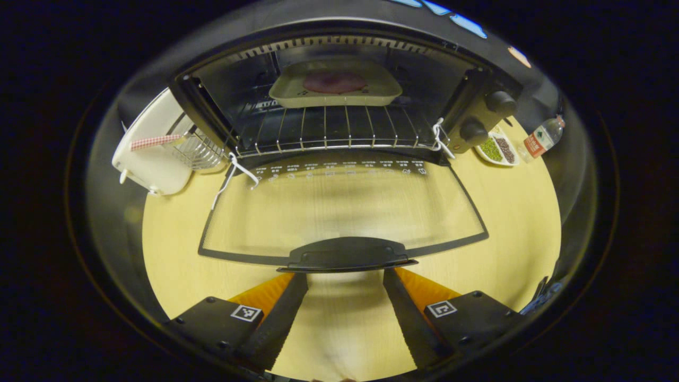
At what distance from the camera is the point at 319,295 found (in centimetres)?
15.9

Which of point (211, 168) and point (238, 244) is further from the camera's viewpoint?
point (211, 168)

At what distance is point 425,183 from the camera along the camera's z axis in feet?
0.695

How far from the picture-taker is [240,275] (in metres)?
0.168

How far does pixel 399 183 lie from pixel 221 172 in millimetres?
282

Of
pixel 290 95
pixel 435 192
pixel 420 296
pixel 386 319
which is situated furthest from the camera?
pixel 435 192

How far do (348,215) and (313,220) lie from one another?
1.65 inches

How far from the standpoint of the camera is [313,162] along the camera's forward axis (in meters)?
0.227

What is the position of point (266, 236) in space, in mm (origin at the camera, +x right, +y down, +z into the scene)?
(-90, 58, 187)

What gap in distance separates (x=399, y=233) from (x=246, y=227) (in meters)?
0.192

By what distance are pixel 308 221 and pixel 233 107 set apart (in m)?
0.188

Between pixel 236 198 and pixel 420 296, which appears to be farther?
pixel 236 198

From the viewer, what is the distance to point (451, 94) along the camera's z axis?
12.5 cm

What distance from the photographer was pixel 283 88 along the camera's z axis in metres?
0.174

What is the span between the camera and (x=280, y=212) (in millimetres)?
201

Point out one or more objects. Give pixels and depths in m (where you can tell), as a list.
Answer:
- tray [371,94]
- food [334,81]: 0.181 m

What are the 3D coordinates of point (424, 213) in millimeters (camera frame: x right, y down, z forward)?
(108, 27, 196)

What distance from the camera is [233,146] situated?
176 mm
